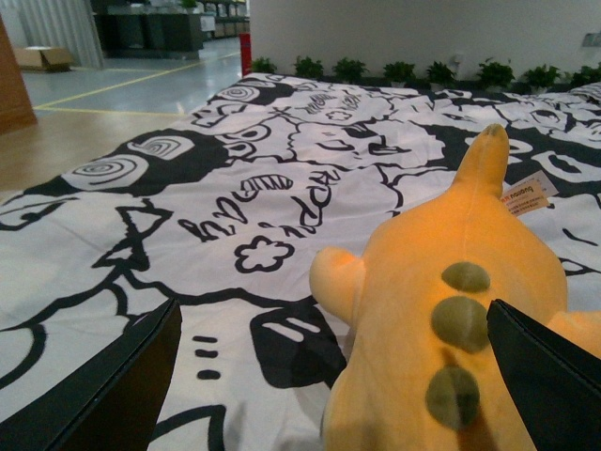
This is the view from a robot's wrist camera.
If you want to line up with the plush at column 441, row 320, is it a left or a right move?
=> Right, as far as I can tell.
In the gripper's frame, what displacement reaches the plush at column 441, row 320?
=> Move the gripper 4.6 cm right, 3.2 cm down and 3.1 cm forward.
